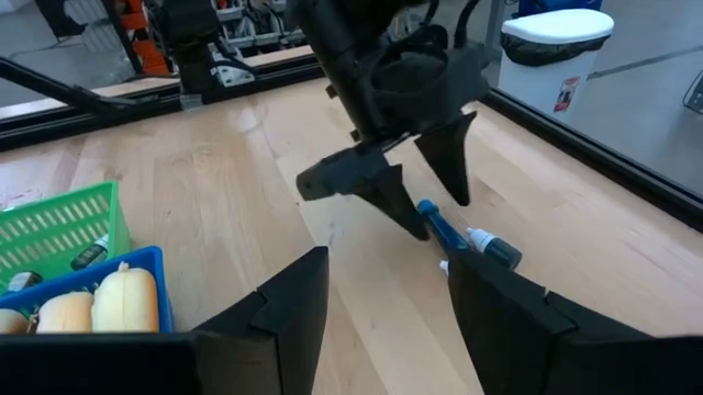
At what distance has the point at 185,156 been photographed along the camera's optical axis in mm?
449

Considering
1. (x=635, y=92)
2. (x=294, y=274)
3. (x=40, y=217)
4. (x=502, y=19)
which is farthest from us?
(x=502, y=19)

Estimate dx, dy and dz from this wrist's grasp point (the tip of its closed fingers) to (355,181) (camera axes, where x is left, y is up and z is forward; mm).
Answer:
(10, 30, 128)

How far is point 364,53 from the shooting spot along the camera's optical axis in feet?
0.81

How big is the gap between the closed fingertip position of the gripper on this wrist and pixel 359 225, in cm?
22.6

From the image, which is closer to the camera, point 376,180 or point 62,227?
point 376,180

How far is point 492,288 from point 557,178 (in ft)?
1.13

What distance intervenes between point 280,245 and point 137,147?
292 mm

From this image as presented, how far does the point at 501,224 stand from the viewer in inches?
12.74

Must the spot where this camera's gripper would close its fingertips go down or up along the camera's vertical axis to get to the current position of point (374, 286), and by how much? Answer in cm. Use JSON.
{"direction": "down", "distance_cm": 5.1}

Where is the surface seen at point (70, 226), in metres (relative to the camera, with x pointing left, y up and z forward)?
(0.257, -0.025, 0.319)

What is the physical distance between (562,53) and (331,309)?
1579 mm

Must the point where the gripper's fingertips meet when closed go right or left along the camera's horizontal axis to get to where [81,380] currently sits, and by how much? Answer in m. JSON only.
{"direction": "left", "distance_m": 0.038}

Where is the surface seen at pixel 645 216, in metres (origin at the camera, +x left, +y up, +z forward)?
(-0.264, -0.016, 0.319)

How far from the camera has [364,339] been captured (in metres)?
0.25

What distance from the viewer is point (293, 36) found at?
2.10m

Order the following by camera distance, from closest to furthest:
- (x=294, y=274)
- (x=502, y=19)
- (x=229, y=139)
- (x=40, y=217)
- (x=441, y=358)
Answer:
1. (x=294, y=274)
2. (x=441, y=358)
3. (x=40, y=217)
4. (x=229, y=139)
5. (x=502, y=19)

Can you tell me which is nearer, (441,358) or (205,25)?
(441,358)

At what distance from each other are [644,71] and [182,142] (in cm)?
313.0

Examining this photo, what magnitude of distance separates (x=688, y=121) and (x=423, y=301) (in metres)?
2.53

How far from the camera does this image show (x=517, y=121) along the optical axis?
0.45 m

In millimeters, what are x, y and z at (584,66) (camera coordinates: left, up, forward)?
(-995, 574, 1516)

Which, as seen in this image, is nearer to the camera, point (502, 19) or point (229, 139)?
point (229, 139)

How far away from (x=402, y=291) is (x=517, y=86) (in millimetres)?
1581

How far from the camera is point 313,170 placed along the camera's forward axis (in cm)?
23.4

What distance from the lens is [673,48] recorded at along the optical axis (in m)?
2.73

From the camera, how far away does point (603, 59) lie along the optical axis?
2.66 meters
